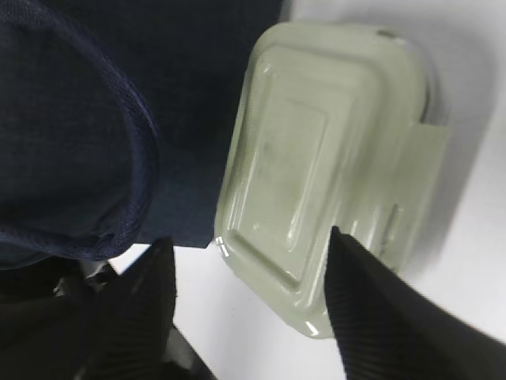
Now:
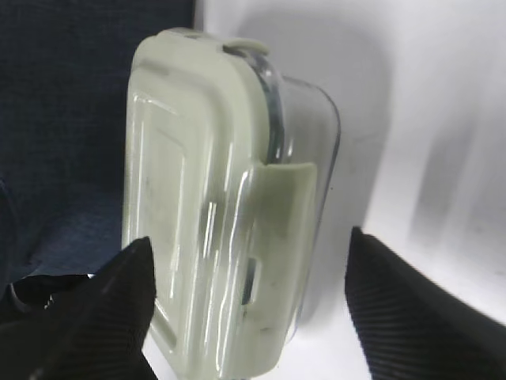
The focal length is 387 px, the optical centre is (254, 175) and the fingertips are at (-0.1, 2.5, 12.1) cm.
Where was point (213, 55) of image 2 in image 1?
[370, 38]
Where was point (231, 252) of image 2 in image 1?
[377, 199]
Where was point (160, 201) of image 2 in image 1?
[285, 162]
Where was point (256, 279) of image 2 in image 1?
[395, 222]
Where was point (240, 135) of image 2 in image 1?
[401, 98]
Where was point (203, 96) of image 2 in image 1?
[363, 69]
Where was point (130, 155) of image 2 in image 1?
[250, 124]
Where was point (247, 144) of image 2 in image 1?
[409, 105]
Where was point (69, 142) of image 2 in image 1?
[179, 111]
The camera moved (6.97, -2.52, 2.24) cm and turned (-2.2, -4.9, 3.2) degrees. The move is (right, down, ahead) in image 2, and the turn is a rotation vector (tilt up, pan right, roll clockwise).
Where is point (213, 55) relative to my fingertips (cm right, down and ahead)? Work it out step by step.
Same point in image 1: (370, 38)
Lens distortion: small
Without the rotation = (370, 38) rotated by (2.2, 4.9, -3.2) degrees = (400, 9)
Parallax in x = 400 − 213 = 187 px
Pixels from centre = 400 − 254 = 146 px
Depth = (focal length × move right − pixels from centre × move ahead) / parallax = (387 × 6.97 − 146 × 2.24) / 187 = (2697.39 − 327.04) / 187 = 2370.35 / 187 = 12.7 cm
Right of the camera = (x − centre x) × depth / focal length = (213 − 254) × 12.7 / 387 = -1.3 cm
Down from the camera = (y − centre y) × depth / focal length = (55 − 175) × 12.7 / 387 = -3.9 cm
From the fingertips = (right, down, depth) − fingertips = (-1.3, -3.9, 12.7) − (-0.1, 2.5, 12.1) = (-1.2, -6.4, 0.6) cm
Between the fingers? no
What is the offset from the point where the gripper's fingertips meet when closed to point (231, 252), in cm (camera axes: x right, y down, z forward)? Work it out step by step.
Same point in image 1: (377, 199)
Lens distortion: small
Without the rotation = (377, 199) rotated by (2.2, 4.9, -3.2) degrees = (415, 177)
Parallax in x = 415 − 231 = 184 px
Pixels from centre = 415 − 254 = 161 px
Depth = (focal length × move right − pixels from centre × move ahead) / parallax = (387 × 6.97 − 161 × 2.24) / 184 = (2697.39 − 360.64) / 184 = 2336.75 / 184 = 12.7 cm
Right of the camera = (x − centre x) × depth / focal length = (231 − 254) × 12.7 / 387 = -0.8 cm
Down from the camera = (y − centre y) × depth / focal length = (252 − 175) × 12.7 / 387 = 2.5 cm
From the fingertips = (right, down, depth) − fingertips = (-0.8, 2.5, 12.7) − (-0.1, 2.5, 12.1) = (-0.7, 0.0, 0.6) cm
Between the fingers? maybe
